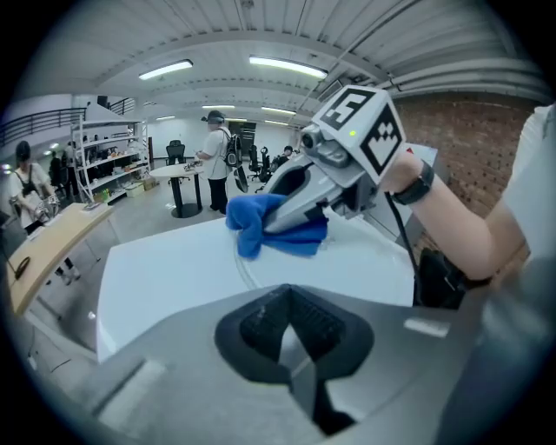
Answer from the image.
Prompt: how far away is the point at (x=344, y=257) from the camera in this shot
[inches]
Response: 6.1 inches

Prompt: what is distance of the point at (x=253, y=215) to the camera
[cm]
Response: 13.2 centimeters

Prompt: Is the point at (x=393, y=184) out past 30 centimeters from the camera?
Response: no

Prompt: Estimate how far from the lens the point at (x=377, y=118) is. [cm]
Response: 7.2 centimeters

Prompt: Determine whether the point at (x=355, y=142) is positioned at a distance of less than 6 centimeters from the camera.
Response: no

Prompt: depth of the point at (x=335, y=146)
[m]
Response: 0.112 meters

